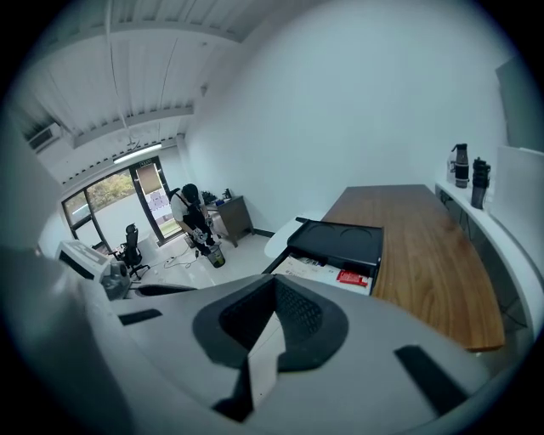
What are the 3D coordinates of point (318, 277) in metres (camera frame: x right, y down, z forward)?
(0.098, 0.140, 0.261)

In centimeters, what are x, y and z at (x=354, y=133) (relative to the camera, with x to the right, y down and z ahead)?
(56.9, -57.1, 73.4)

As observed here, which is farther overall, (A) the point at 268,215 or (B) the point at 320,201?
(A) the point at 268,215

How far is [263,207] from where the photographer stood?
1.802 metres

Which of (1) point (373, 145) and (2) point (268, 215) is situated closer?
(1) point (373, 145)

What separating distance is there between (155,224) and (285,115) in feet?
13.955

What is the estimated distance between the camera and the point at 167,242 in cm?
310.2

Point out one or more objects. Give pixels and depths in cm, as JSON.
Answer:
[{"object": "box", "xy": [339, 239], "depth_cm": 30.8}]

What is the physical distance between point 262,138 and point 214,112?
1.147 m

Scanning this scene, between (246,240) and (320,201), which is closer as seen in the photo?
(320,201)

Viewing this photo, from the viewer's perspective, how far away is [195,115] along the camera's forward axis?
77.73 inches

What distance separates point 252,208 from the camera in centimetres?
200.0

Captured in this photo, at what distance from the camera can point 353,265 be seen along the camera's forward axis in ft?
0.770

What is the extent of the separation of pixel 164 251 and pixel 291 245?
3.692 m

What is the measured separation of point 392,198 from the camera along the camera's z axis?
54.5 centimetres

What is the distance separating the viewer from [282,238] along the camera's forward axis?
3.380ft

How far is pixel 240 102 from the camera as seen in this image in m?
1.228

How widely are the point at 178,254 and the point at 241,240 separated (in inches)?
59.20
